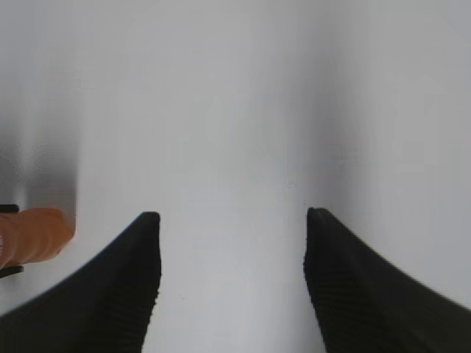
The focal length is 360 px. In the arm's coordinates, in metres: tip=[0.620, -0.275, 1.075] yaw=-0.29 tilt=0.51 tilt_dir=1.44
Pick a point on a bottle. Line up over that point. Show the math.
Bottle: pixel (34, 234)
Spot straight below the gripper: (252, 204)
Offset right in the image ≈ -0.225 m
Offset up in the image ≈ -0.029 m
Image right, in the arm's axes = (cos(yaw), sin(yaw)) = (cos(-0.29), sin(-0.29)) = (0.958, -0.286)
Image up, in the arm's axes = (-sin(yaw), cos(yaw)) = (0.286, 0.958)
Move = offset right × image right + offset up × image up = -0.225 × (0.958, -0.286) + (-0.029) × (0.286, 0.958) = (-0.224, 0.037) m
Target = tip + move = (0.620, -0.275) + (-0.224, 0.037) = (0.396, -0.238) m
Distance to move = √((-0.224)² + 0.037²) = 0.227 m
Lined up already (within 0.02 m)? 0.227 ≥ 0.02, so no
